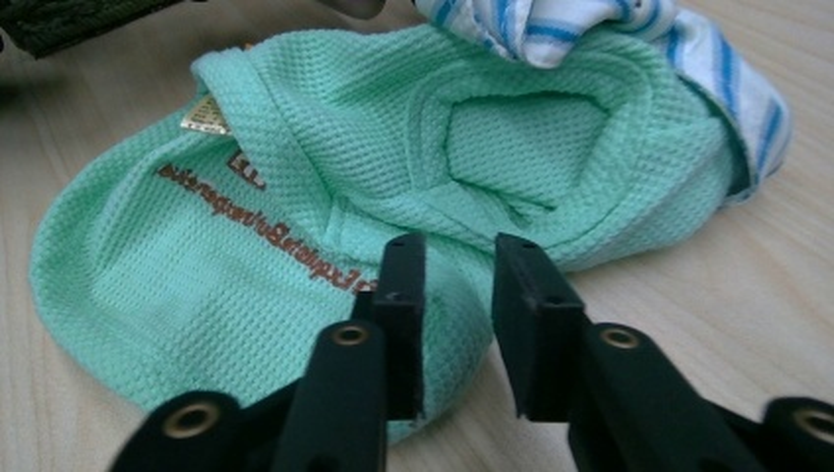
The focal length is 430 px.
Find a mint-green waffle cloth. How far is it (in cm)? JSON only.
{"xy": [404, 134], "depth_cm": 13.7}
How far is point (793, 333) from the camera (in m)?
0.118
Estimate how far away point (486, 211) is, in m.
0.136
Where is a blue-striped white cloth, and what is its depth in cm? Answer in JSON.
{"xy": [532, 30], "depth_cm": 11.2}
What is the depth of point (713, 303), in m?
0.124
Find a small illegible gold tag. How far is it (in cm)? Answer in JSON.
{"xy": [203, 120], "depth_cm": 12.8}
